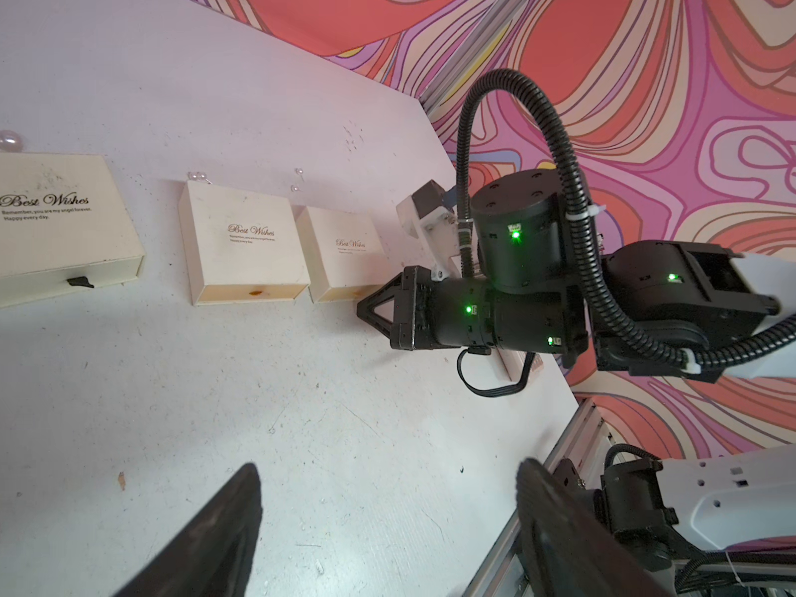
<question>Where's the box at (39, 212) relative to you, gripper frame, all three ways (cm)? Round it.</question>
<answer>left by 21 / up by 4 / forward by 14</answer>
